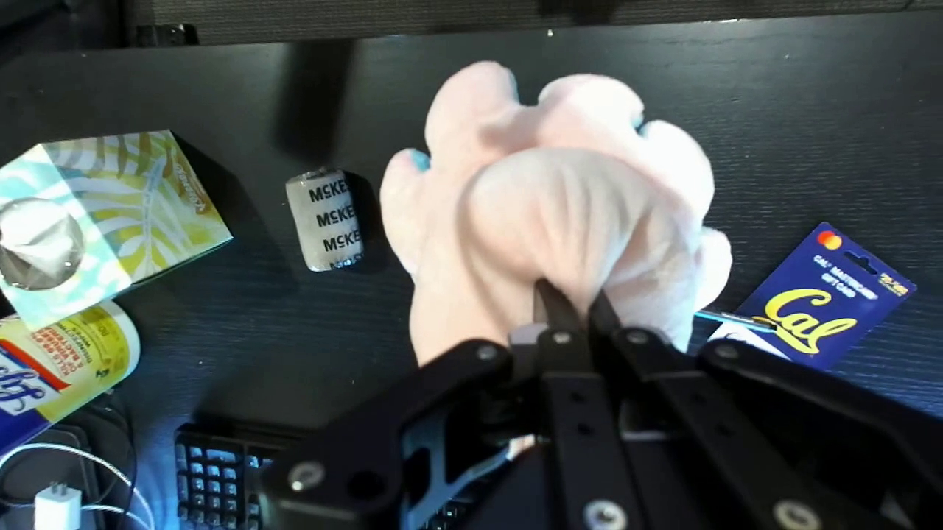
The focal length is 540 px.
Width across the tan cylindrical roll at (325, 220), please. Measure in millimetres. Maybe 52 millimetres.
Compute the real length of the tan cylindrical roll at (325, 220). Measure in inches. 3.3 inches.
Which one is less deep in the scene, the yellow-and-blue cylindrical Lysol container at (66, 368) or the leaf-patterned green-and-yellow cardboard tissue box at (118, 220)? Pretty sure it's the leaf-patterned green-and-yellow cardboard tissue box.
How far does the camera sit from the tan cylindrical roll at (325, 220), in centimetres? Roughly 44.8 centimetres from the viewpoint.
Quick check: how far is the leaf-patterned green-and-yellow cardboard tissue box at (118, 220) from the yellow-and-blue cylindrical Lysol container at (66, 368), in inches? Somewhere around 7.2 inches.
